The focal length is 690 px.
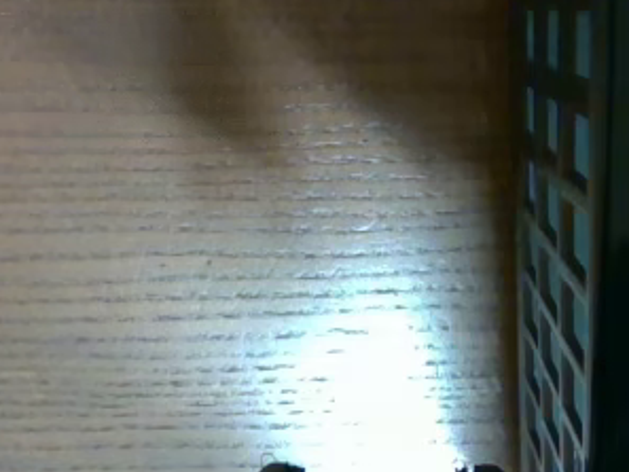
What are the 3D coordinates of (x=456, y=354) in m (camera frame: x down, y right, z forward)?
(0.027, 0.032, 0.152)

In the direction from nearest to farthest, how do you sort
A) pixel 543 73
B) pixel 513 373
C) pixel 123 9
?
pixel 543 73
pixel 123 9
pixel 513 373

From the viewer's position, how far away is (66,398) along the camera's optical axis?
0.157 metres

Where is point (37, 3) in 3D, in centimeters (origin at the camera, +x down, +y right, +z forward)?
(-4.3, -5.1, 13.2)

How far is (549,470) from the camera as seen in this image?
12.5cm

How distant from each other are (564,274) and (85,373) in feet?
0.345

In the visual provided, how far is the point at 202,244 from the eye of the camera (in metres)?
0.146

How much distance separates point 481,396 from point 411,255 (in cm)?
3.9

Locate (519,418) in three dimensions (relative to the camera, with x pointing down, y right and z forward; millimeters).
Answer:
(42, 47, 154)

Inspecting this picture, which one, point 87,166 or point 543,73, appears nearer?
point 543,73

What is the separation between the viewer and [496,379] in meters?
0.153

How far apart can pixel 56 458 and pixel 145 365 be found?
0.108 ft

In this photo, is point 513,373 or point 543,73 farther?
point 513,373

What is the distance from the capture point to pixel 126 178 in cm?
14.1

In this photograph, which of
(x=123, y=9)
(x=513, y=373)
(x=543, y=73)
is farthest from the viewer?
(x=513, y=373)

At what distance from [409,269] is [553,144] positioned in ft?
0.160

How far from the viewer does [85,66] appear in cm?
13.5

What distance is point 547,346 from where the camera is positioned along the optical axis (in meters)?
0.121

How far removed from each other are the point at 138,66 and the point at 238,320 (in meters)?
0.055

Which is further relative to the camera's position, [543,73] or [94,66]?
[94,66]

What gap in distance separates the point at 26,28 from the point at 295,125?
0.172ft

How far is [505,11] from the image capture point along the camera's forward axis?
130 mm

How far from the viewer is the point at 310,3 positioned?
0.428 feet
